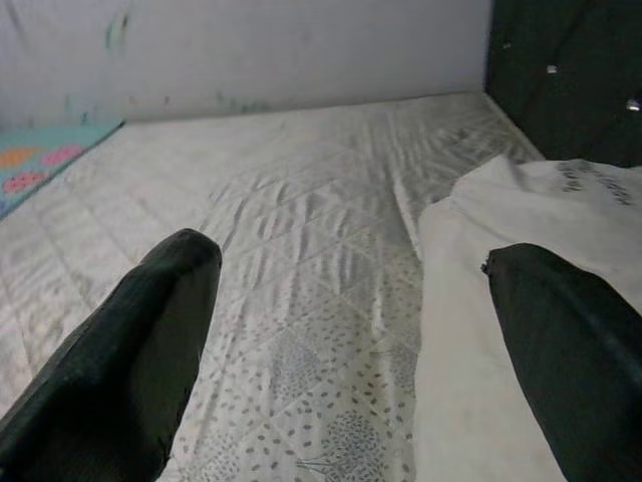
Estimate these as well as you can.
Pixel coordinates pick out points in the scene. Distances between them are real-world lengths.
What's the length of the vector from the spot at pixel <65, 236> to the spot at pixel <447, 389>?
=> I get 80.9 centimeters.
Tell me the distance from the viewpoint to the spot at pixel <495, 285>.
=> Somewhere near 10.3 centimeters.
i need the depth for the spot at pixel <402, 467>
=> 40.1 centimeters from the camera.
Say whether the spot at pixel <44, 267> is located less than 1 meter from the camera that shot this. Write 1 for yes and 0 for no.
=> 1
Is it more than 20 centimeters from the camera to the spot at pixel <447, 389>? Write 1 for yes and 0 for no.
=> 1
